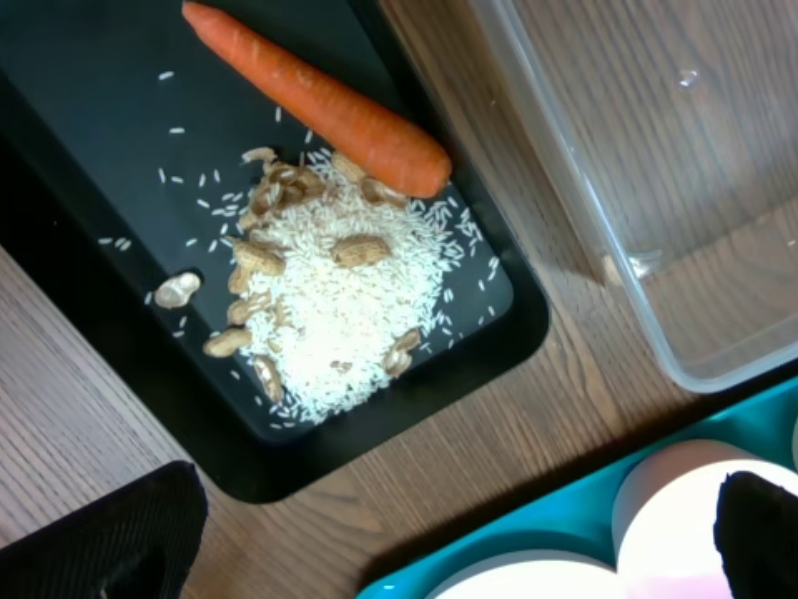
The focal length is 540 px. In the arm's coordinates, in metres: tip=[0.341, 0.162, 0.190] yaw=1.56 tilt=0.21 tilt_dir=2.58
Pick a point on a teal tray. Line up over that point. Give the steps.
Teal tray: pixel (562, 523)
Spot straight below the gripper: (419, 265)
Gap right in the image ~ 0.087 m
Gap up in the image ~ -0.165 m
Image right, in the arm's axes = (cos(yaw), sin(yaw)) = (cos(1.56), sin(1.56)) = (0.011, 1.000)
Image up, in the arm's axes = (-sin(yaw), cos(yaw)) = (-1.000, 0.011)
Move = gap right * image right + gap up * image up = 0.087 * (0.011, 1.000) + (-0.165) * (-1.000, 0.011) = (0.166, 0.085) m
Target = tip + move = (0.341, 0.162) + (0.166, 0.085) = (0.507, 0.247) m
Length of the move = sqrt(0.166**2 + 0.085**2) = 0.186 m
Already lined up (within 0.02 m)? 0.186 >= 0.02, so no
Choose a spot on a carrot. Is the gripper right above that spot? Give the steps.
Carrot: pixel (399, 155)
Spot straight below the gripper: (419, 265)
Gap right in the image ~ -0.009 m
Gap up in the image ~ 0.055 m
Image right, in the arm's axes = (cos(yaw), sin(yaw)) = (cos(1.56), sin(1.56)) = (0.011, 1.000)
Image up, in the arm's axes = (-sin(yaw), cos(yaw)) = (-1.000, 0.011)
Move = gap right * image right + gap up * image up = -0.009 * (0.011, 1.000) + 0.055 * (-1.000, 0.011) = (-0.055, -0.008) m
Target = tip + move = (0.341, 0.162) + (-0.055, -0.008) = (0.286, 0.154) m
Length of the move = sqrt((-0.055)**2 + (-0.008)**2) = 0.056 m
Lined up (within 0.02 m)? 0.056 >= 0.02, so no
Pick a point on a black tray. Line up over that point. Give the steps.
Black tray: pixel (67, 140)
Spot straight below the gripper: (419, 265)
Gap right in the image ~ -0.164 m
Gap up in the image ~ 0.060 m
Image right, in the arm's axes = (cos(yaw), sin(yaw)) = (cos(1.56), sin(1.56)) = (0.011, 1.000)
Image up, in the arm's axes = (-sin(yaw), cos(yaw)) = (-1.000, 0.011)
Move = gap right * image right + gap up * image up = -0.164 * (0.011, 1.000) + 0.060 * (-1.000, 0.011) = (-0.062, -0.163) m
Target = tip + move = (0.341, 0.162) + (-0.062, -0.163) = (0.279, -0.001) m
Length of the move = sqrt((-0.062)**2 + (-0.163)**2) = 0.174 m
Already lined up (within 0.02 m)? 0.174 >= 0.02, so no
